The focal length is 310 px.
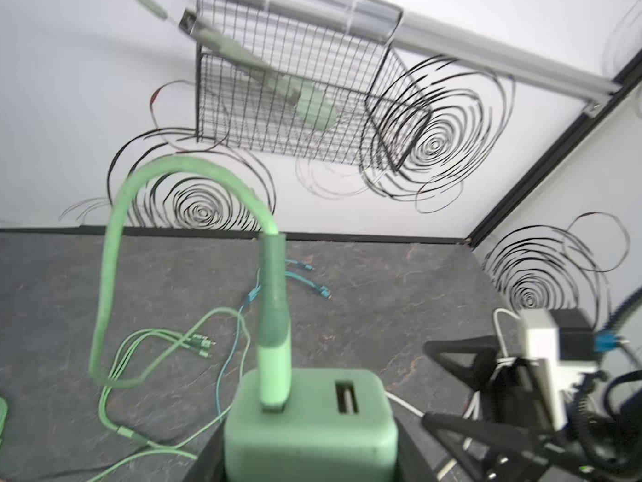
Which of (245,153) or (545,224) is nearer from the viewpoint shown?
(245,153)

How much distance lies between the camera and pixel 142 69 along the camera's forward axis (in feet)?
1.473

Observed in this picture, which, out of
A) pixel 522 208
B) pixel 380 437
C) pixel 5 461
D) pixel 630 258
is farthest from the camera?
pixel 522 208

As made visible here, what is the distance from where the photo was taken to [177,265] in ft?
1.868

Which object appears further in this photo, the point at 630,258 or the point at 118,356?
the point at 630,258

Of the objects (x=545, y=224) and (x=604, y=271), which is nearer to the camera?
(x=604, y=271)

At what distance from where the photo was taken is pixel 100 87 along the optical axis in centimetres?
45.1

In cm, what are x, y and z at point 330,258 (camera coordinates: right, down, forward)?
(2.0, 3.9, 69.9)

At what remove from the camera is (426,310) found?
690mm

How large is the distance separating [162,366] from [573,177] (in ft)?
2.996

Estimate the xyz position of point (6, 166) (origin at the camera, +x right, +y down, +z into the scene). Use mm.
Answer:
(-511, -114, 488)

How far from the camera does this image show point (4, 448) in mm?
347

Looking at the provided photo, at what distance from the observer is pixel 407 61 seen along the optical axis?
1.722 feet

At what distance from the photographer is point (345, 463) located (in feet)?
0.216

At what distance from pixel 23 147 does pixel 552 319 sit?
2.372 feet

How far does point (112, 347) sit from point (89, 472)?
150mm

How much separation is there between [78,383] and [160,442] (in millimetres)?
139

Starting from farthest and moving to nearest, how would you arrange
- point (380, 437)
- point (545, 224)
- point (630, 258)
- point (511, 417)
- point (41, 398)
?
point (545, 224)
point (630, 258)
point (41, 398)
point (511, 417)
point (380, 437)

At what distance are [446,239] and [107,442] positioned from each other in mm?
858

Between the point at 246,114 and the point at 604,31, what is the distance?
63.1 centimetres

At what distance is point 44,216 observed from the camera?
1.832 feet

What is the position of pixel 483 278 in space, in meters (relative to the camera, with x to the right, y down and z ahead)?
(0.428, 0.092, 0.822)

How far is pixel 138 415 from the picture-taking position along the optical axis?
40.8 centimetres
